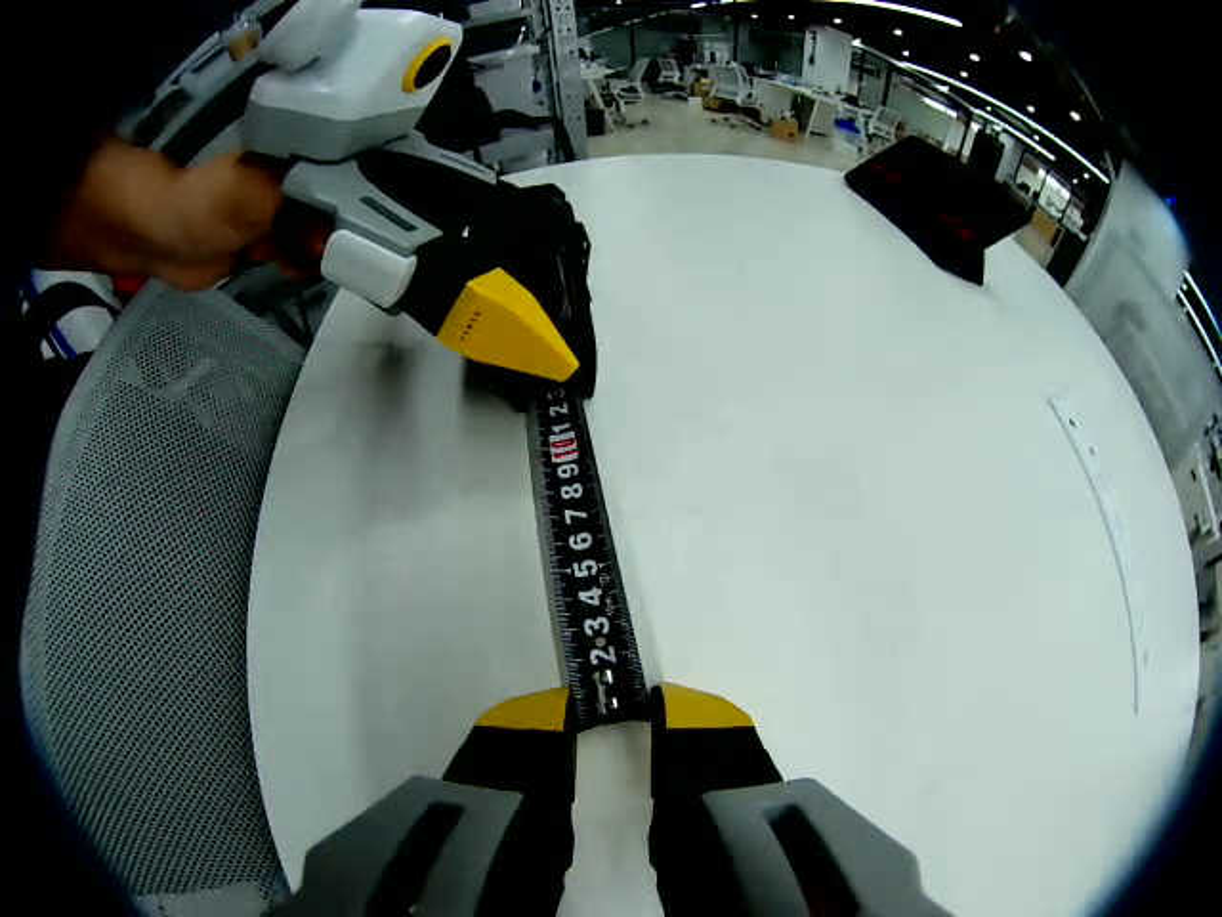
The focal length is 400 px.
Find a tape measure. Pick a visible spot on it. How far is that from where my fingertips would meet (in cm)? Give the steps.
Where the fingertips would meet: pixel (627, 671), depth ~ 12.5 cm
Tape measure: pixel (592, 619), depth ~ 11.4 cm
Forward = object depth - fingertip depth = 11.4 - 12.5 = -1.1 cm
Right of the fingertips ~ -1.1 cm
Down from the fingertips ~ -2.3 cm
Distance = sqrt(forward**2 + right**2 + down**2) = sqrt((-1.1)**2 + (-1.1)**2 + (-2.3)**2) = 2.8 cm
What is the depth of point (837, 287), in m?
0.221
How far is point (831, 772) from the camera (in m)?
0.103
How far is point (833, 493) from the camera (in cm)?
15.4
